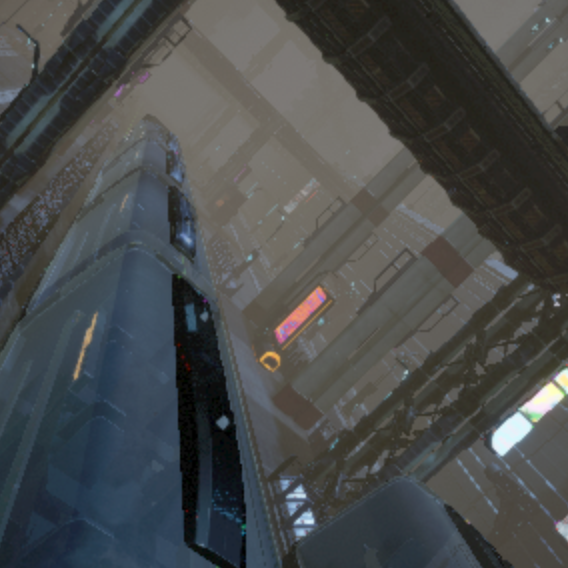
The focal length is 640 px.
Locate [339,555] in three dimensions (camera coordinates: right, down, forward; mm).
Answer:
(1094, 5518, 12802)

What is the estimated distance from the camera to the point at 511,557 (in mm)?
29406

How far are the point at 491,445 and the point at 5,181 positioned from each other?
14.9 metres

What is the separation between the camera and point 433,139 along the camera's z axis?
50.4ft

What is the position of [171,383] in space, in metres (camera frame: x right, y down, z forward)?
(-1.65, 1.46, 9.17)

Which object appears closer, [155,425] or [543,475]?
[155,425]

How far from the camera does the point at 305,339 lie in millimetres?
48781

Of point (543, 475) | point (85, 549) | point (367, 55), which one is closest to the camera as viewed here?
point (85, 549)

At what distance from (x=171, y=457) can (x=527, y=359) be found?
496 inches

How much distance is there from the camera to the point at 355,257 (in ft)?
212

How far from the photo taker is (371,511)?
41.3 feet

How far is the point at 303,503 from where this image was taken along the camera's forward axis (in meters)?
19.6

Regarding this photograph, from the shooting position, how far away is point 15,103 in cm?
1390

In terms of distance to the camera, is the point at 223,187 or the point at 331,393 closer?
the point at 331,393

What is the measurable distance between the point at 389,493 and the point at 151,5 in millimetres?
11083

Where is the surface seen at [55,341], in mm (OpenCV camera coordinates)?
(-4095, 1037, 11201)

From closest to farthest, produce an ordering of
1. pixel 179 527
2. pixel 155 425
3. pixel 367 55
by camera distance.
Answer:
1. pixel 179 527
2. pixel 155 425
3. pixel 367 55

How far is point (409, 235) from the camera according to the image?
192 ft

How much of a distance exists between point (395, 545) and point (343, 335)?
1503 cm

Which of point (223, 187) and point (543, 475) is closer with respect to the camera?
point (543, 475)

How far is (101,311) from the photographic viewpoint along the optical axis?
8095 millimetres

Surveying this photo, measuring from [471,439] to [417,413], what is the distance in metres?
1.77

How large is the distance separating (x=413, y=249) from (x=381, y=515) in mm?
45695
